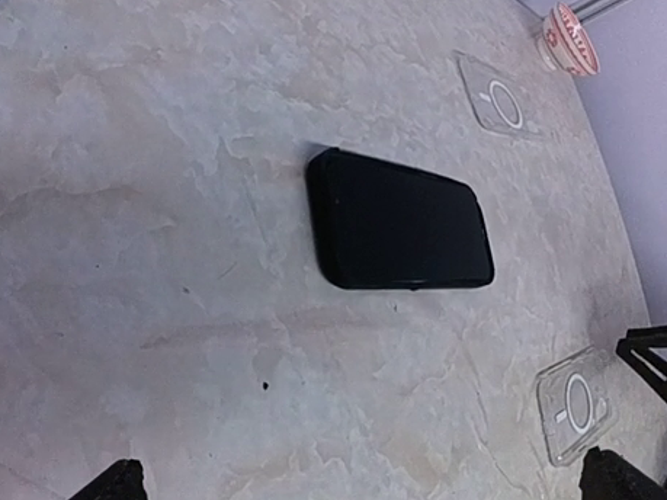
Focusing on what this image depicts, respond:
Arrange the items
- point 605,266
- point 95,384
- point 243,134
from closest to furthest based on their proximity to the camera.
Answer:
1. point 95,384
2. point 243,134
3. point 605,266

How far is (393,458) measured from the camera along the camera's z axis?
0.253 metres

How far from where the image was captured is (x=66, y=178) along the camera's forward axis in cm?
18.4

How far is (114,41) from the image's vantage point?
213 mm

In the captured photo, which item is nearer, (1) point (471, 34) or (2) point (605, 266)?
(1) point (471, 34)

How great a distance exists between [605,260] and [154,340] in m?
0.542

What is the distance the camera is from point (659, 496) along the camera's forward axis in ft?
0.221

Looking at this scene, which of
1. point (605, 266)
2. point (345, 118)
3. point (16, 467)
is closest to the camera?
point (16, 467)

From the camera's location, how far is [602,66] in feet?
2.460

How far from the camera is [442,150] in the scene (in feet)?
1.223

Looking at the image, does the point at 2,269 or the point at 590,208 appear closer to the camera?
the point at 2,269

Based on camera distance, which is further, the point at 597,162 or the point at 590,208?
the point at 597,162

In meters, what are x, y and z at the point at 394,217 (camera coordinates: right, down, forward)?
(0.035, -0.019, 0.292)

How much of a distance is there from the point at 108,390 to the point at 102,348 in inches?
0.62

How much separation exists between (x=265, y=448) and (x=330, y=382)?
0.049 m

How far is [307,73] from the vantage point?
29.8cm

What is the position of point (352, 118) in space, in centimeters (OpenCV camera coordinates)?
(1.1, -8.2, 31.2)

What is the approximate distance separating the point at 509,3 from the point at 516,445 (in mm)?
572

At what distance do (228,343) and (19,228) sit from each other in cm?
9.8

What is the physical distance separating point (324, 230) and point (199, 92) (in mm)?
94

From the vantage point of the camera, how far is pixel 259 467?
0.204 m

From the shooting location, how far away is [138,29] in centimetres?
22.4

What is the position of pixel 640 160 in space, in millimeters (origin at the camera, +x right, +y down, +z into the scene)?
(491, -142, 714)
